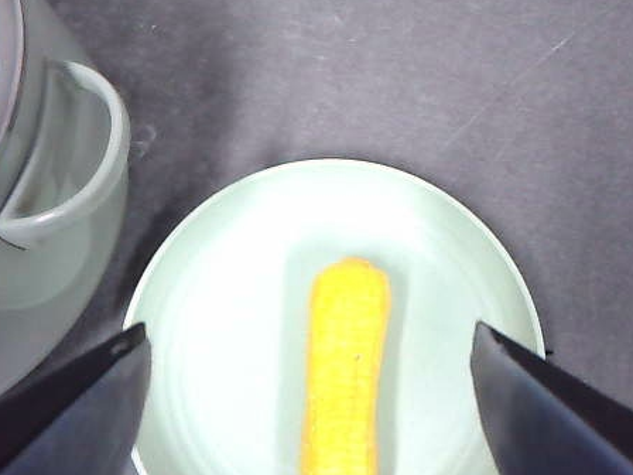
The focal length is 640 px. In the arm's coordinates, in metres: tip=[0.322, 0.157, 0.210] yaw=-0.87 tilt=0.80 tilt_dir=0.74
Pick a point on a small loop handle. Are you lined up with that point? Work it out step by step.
Small loop handle: at (62, 154)
Going straight down, the gripper lands at: (319, 425)
Error right in the image: about -0.101 m
Error up in the image: about 0.093 m
Image right, in the arm's axes = (cos(yaw), sin(yaw)) = (cos(-0.87), sin(-0.87)) = (0.645, -0.764)
Image up, in the arm's axes = (-sin(yaw), cos(yaw)) = (0.764, 0.645)
Move = error right * image right + error up * image up = -0.101 * (0.645, -0.764) + 0.093 * (0.764, 0.645) = (0.006, 0.137) m
Target = tip + move = (0.322, 0.157) + (0.006, 0.137) = (0.328, 0.294) m
Distance to move = sqrt(0.006^2 + 0.137^2) = 0.137 m
Lined up (within 0.02 m)? 0.137 >= 0.02, so no
